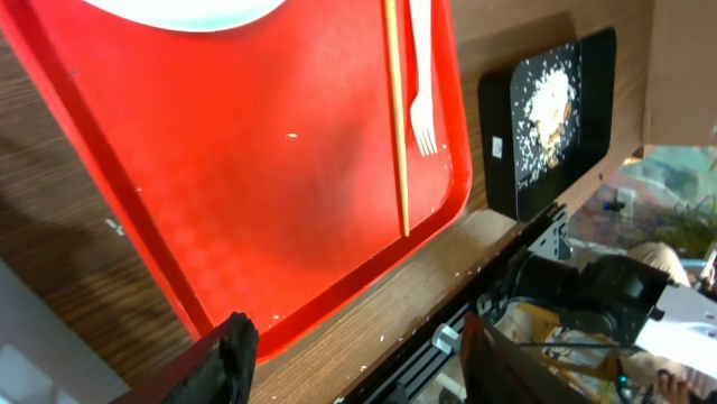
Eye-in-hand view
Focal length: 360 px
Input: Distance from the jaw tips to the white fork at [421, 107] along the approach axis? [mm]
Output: 268
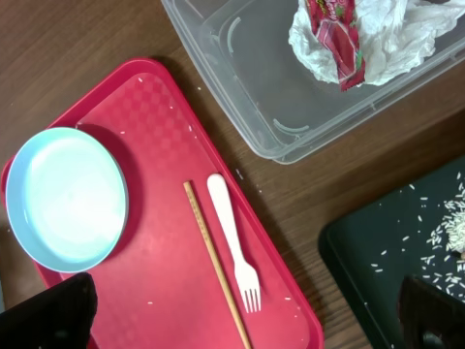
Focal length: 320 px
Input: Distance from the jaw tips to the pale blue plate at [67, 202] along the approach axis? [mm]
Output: 289
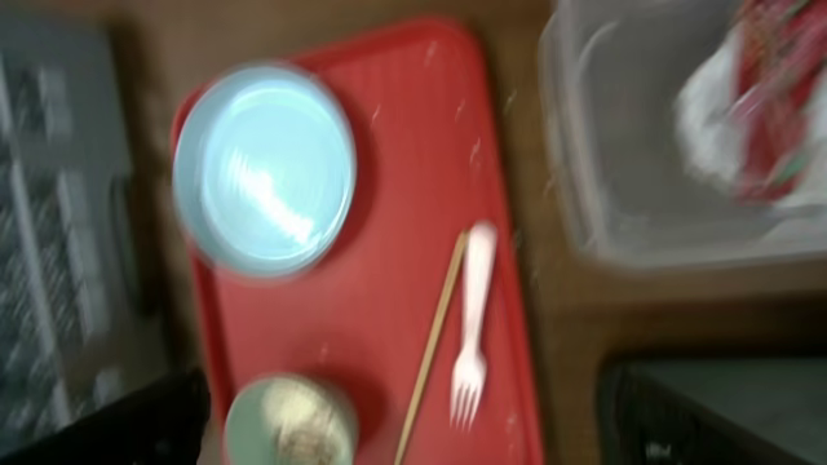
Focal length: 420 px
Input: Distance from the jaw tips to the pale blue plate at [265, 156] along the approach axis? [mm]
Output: 307
